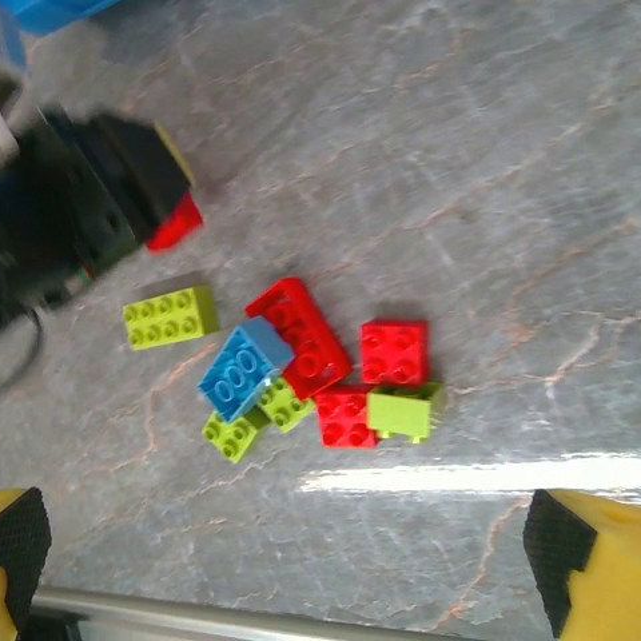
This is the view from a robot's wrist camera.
What's the sideways direction that gets the gripper in line with the light-blue lego at pixel x=253, y=359?
1: left
2: right
1
Straight-line check: does the yellow-green brick at pixel x=175, y=317 lie more than 40 centimetres from the fingertips?
1: No
2: Yes
1
Does a 8.4 centimetres forward stroke of the gripper carry the fingertips past the light-blue lego at pixel x=253, y=359?
1: Yes
2: No
2
